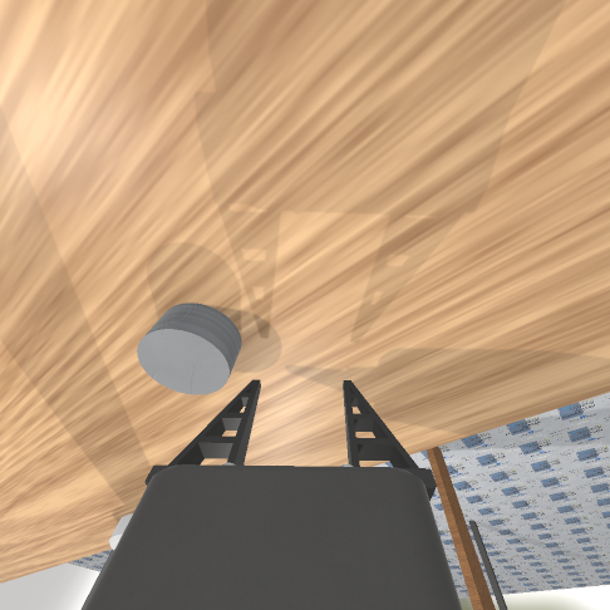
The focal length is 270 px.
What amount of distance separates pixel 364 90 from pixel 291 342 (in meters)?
0.099

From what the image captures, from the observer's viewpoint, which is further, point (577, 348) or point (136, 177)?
point (577, 348)

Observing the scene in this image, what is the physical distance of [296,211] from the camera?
102mm

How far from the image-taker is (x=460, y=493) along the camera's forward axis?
1.568m

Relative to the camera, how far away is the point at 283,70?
8.3cm

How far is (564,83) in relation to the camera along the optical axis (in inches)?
3.07

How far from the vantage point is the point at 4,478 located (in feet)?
0.797

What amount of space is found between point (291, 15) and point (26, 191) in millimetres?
108

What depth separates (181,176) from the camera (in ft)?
0.327

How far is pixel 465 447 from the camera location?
1311mm

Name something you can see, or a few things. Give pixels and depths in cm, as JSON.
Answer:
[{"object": "cylinder", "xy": [191, 349], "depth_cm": 11.5}]

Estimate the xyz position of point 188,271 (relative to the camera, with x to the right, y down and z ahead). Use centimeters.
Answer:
(-4.9, -1.3, 11.9)

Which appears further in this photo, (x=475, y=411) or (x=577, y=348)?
(x=475, y=411)

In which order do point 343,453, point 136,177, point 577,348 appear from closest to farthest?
point 136,177, point 577,348, point 343,453

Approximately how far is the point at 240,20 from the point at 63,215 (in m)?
0.092

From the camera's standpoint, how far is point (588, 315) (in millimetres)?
114

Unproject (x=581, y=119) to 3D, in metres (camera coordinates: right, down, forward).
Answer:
(0.082, -0.054, 0.081)

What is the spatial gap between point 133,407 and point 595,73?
248mm
